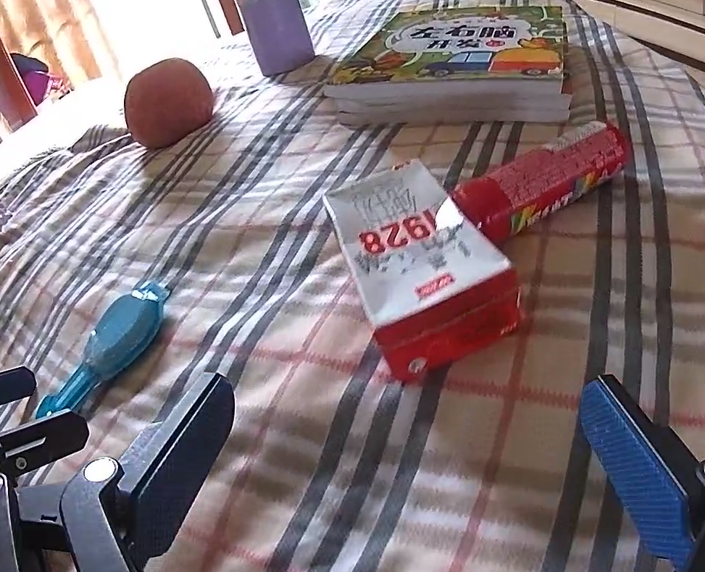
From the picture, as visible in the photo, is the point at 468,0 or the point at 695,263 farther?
the point at 468,0

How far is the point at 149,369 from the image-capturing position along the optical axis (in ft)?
0.642

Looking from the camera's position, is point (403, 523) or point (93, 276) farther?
point (93, 276)

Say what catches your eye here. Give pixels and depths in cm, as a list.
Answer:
- red carton (432, 290): 13.5 cm
- red tube (548, 174): 16.4 cm
- books (453, 66): 25.9 cm

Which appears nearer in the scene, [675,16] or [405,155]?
[405,155]

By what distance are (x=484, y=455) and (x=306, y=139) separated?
0.242 m

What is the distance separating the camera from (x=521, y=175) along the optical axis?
16.5cm

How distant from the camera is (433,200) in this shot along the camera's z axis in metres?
0.169

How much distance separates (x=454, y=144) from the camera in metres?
0.244

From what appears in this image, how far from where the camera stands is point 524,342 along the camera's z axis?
144 millimetres

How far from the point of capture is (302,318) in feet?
0.605

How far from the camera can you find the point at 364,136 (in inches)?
11.01

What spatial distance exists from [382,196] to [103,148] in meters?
0.392

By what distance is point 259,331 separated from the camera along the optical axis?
0.611 ft

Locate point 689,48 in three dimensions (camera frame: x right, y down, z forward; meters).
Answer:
(0.823, -0.582, 0.749)

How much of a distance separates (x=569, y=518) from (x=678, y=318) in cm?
8.2

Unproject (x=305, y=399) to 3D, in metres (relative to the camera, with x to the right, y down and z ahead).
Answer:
(-0.017, 0.041, 0.156)

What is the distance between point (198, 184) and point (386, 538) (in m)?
0.261
